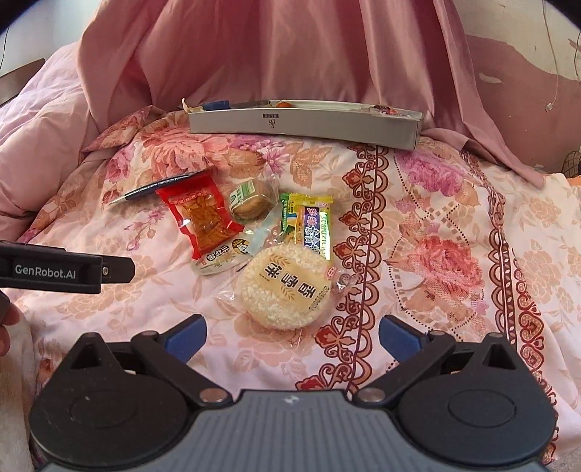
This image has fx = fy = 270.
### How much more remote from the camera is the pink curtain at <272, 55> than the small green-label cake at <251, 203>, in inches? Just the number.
7.0

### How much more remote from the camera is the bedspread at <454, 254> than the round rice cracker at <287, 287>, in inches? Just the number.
1.7

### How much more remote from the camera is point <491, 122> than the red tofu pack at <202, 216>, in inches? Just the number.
3.8

